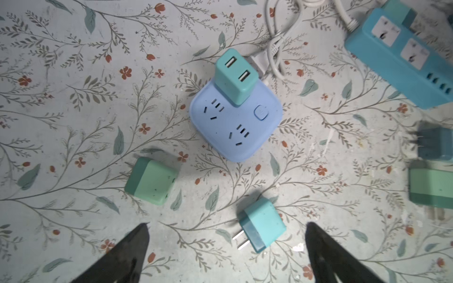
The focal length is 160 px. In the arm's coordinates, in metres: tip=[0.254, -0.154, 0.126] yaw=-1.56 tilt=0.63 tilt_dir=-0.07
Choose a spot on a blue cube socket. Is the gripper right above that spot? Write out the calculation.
Blue cube socket: at (263, 226)
Spot straight below the gripper: (219, 198)
Gap right in the image ~ 0.050 m
Gap up in the image ~ -0.026 m
Image right, in the arm's axes = (cos(yaw), sin(yaw)) = (cos(-1.56), sin(-1.56)) = (0.011, -1.000)
Image up, in the arm's axes = (-sin(yaw), cos(yaw)) = (1.000, 0.011)
Move = gap right * image right + gap up * image up = 0.050 * (0.011, -1.000) + (-0.026) * (1.000, 0.011) = (-0.025, -0.050) m
New position = tip + move = (0.254, -0.154) + (-0.025, -0.050) = (0.229, -0.204) m
Distance to move = sqrt((-0.025)**2 + (-0.050)**2) = 0.056 m
Lined up (within 0.02 m)? 0.056 >= 0.02, so no
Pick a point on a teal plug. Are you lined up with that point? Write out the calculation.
Teal plug: at (236, 76)
Spot straight below the gripper: (219, 198)
Gap right in the image ~ 0.013 m
Gap up in the image ~ 0.117 m
Image right, in the arm's axes = (cos(yaw), sin(yaw)) = (cos(-1.56), sin(-1.56)) = (0.011, -1.000)
Image up, in the arm's axes = (-sin(yaw), cos(yaw)) = (1.000, 0.011)
Move = gap right * image right + gap up * image up = 0.013 * (0.011, -1.000) + 0.117 * (1.000, 0.011) = (0.117, -0.012) m
New position = tip + move = (0.254, -0.154) + (0.117, -0.012) = (0.371, -0.166) m
Distance to move = sqrt(0.117**2 + (-0.012)**2) = 0.118 m
Lined up (within 0.02 m)? 0.118 >= 0.02, so no
